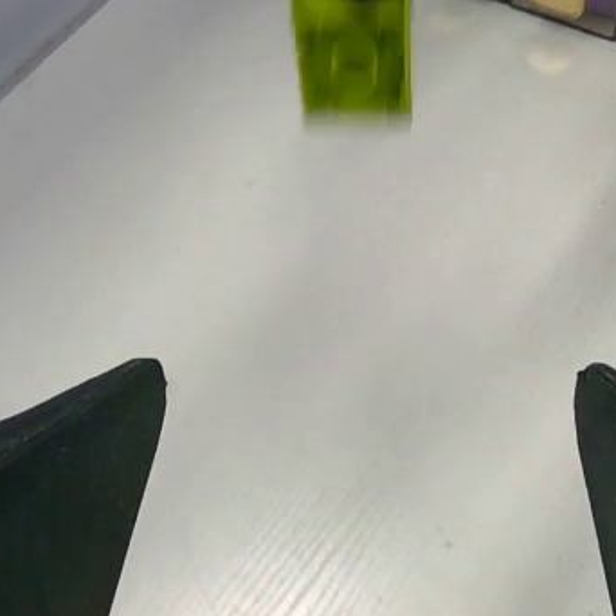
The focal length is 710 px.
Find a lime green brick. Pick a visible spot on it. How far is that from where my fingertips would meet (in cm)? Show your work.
Where the fingertips would meet: at (362, 377), depth ~ 14.9 cm
Lime green brick: at (353, 44), depth ~ 17.8 cm
Ahead = object depth - fingertip depth = 17.8 - 14.9 = 2.9 cm
Right of the fingertips ~ -0.3 cm
Down from the fingertips ~ -8.1 cm
Straight-line distance = sqrt(ahead**2 + right**2 + down**2) = sqrt(2.9**2 + (-0.3)**2 + (-8.1)**2) = 8.6 cm
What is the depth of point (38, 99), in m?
0.50
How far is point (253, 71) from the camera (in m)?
0.48
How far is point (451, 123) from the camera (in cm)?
43.8
